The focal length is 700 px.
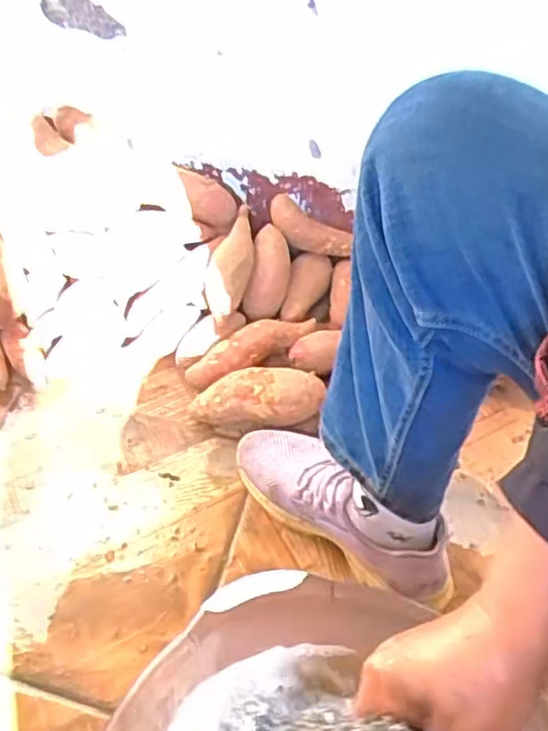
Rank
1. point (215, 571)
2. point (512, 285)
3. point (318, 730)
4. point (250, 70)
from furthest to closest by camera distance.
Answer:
point (250, 70) > point (215, 571) > point (512, 285) > point (318, 730)

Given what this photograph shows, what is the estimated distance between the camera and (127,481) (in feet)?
2.51

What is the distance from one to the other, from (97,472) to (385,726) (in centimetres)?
49.7

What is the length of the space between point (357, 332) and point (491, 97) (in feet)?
0.67

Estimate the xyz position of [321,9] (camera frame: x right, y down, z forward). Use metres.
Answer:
(0.051, -0.383, 0.737)

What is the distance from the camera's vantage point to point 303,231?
35.57 inches

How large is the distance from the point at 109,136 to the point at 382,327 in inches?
22.57

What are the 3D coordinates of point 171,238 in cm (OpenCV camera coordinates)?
(-13.0, -16.2, 88.6)

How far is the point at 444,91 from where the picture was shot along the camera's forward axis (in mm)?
402

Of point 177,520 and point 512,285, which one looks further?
point 177,520

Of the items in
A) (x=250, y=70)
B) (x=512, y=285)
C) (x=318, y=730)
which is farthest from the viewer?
(x=250, y=70)

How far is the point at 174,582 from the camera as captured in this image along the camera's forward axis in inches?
27.41

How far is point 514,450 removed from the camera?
2.650ft

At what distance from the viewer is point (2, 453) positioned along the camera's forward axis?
2.584 feet

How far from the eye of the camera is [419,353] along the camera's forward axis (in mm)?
475

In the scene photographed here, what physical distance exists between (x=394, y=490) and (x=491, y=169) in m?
0.30

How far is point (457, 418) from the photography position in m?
0.53

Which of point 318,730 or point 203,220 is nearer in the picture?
point 318,730

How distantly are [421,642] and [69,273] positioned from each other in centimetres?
66.3

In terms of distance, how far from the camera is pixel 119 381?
869mm

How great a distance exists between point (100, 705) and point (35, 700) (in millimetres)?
60

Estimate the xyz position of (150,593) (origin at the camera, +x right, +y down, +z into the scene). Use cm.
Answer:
(-12.1, 22.1, 69.0)
